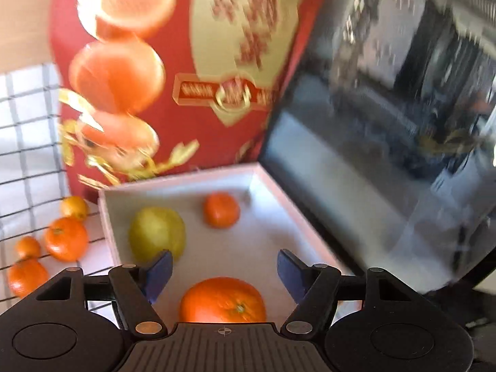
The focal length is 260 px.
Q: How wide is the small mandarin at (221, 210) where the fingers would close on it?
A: 2 inches.
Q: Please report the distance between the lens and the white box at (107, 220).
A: 8 inches.
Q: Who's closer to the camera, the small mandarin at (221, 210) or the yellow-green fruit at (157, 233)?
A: The yellow-green fruit.
